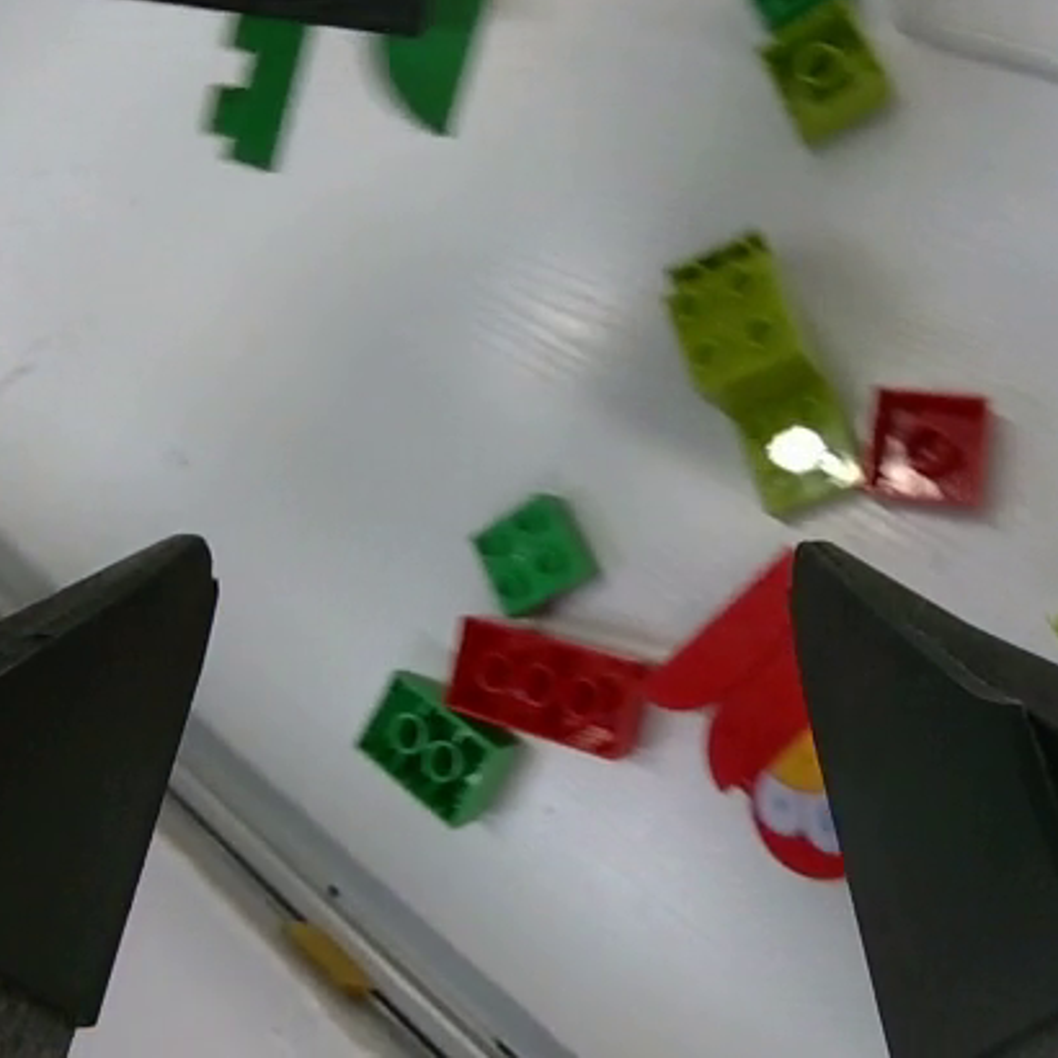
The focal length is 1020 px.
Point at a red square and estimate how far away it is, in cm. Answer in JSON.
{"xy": [932, 447], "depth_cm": 29.0}
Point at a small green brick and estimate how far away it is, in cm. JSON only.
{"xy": [535, 553], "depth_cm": 33.9}
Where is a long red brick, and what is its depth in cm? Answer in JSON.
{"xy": [553, 685], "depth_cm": 32.5}
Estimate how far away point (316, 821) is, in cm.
38.1
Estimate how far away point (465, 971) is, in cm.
34.6
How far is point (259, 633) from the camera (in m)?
0.407
